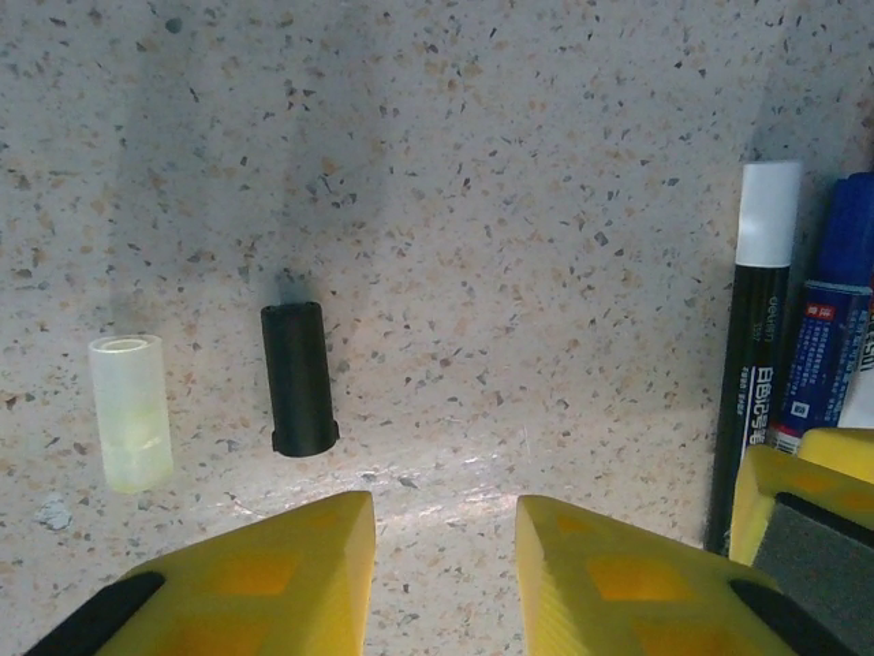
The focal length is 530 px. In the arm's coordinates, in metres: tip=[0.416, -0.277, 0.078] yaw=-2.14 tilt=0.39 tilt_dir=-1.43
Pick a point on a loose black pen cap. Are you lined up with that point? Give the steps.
Loose black pen cap: at (298, 379)
Where the gripper would land: (381, 401)
Error right in the picture ≈ -0.023 m
Error up in the picture ≈ 0.013 m
Picture right, in the arm's axes = (cos(yaw), sin(yaw)) = (cos(-2.14), sin(-2.14)) = (-0.539, -0.842)
Picture up, in the arm's axes = (-sin(yaw), cos(yaw)) = (0.842, -0.539)
Move = error right * picture right + error up * picture up = -0.023 * (-0.539, -0.842) + 0.013 * (0.842, -0.539) = (0.023, 0.012) m
Goal = tip + move = (0.416, -0.277) + (0.023, 0.012) = (0.439, -0.265) m
Distance to move = sqrt(0.023^2 + 0.012^2) = 0.026 m
Lined up (within 0.02 m)? 0.026 >= 0.02, so no
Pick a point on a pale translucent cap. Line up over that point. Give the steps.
Pale translucent cap: at (131, 414)
Where the gripper would land: (381, 401)
Error right in the picture ≈ -0.060 m
Error up in the picture ≈ 0.008 m, after correcting for the viewing angle (in raw pixels, the point is below the landing spot)
Picture right, in the arm's axes = (cos(yaw), sin(yaw)) = (cos(-2.14), sin(-2.14)) = (-0.539, -0.842)
Picture up, in the arm's axes = (-sin(yaw), cos(yaw)) = (0.842, -0.539)
Move = error right * picture right + error up * picture up = -0.060 * (-0.539, -0.842) + 0.008 * (0.842, -0.539) = (0.039, 0.046) m
Goal = tip + move = (0.416, -0.277) + (0.039, 0.046) = (0.455, -0.231) m
Distance to move = sqrt(0.039^2 + 0.046^2) = 0.060 m
Lined up already (within 0.02 m)? 0.060 >= 0.02, so no
